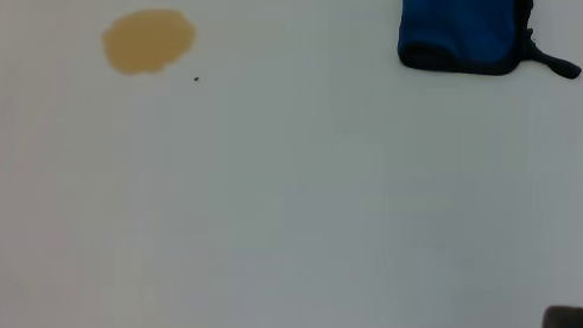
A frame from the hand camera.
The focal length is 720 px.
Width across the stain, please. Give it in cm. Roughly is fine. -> Just about 8 cm.
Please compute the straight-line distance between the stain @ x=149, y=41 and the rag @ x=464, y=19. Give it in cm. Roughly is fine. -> 27 cm
